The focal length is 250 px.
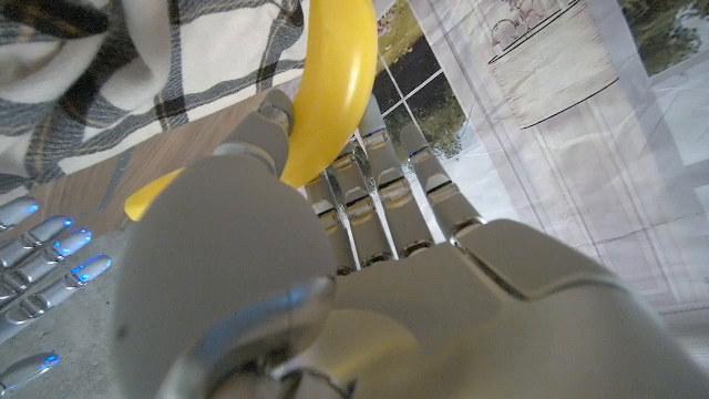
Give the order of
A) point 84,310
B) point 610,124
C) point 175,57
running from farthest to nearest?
point 84,310, point 610,124, point 175,57

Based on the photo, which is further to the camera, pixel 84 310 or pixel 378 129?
pixel 84 310

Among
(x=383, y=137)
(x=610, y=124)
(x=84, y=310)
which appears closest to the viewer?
(x=383, y=137)

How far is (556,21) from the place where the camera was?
0.326m

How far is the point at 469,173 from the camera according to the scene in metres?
0.437

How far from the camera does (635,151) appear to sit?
1.095 ft

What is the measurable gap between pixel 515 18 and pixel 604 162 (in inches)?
8.89

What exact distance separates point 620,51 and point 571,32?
0.198 ft

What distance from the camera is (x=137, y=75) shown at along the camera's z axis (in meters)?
0.197

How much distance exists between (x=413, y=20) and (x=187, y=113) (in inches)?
15.15

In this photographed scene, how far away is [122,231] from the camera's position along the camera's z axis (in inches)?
28.02

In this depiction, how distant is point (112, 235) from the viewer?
2.270 ft

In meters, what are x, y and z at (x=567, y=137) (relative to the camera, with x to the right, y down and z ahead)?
(0.320, -0.091, 0.360)

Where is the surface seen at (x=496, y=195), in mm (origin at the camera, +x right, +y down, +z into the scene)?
(258, -16, 431)

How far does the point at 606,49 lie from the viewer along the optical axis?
1.029ft

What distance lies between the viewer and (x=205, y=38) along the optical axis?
28.2cm

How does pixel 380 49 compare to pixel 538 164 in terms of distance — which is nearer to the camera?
pixel 538 164

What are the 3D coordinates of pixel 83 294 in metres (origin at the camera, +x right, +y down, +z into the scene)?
(-0.659, 0.203, 0.612)

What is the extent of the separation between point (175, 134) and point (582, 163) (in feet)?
2.167

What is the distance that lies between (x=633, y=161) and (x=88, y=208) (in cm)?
91.7

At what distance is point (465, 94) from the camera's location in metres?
0.400

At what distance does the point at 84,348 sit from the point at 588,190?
3.488 feet

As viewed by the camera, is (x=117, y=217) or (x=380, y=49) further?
(x=117, y=217)
